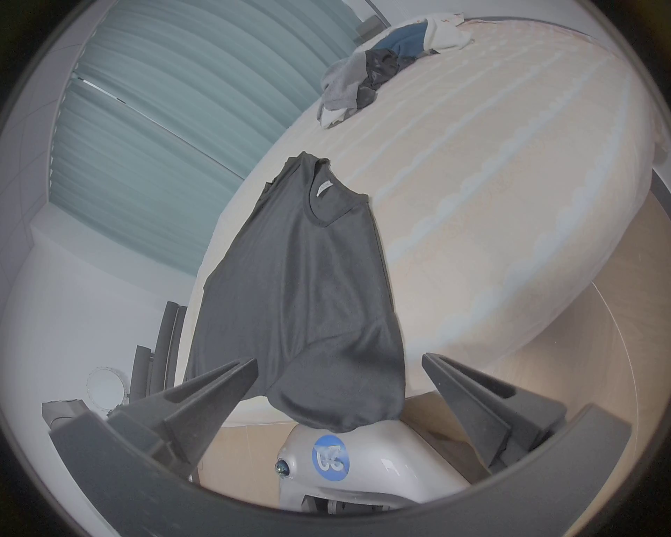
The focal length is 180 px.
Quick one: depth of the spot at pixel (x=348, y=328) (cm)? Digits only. 14.7
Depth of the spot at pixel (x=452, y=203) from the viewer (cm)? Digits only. 13.1
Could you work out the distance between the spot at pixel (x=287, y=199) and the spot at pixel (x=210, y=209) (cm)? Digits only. 180.4
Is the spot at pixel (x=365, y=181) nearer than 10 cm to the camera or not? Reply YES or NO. NO
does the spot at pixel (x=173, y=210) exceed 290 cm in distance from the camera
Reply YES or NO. NO
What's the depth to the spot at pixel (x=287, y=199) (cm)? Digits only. 35.4
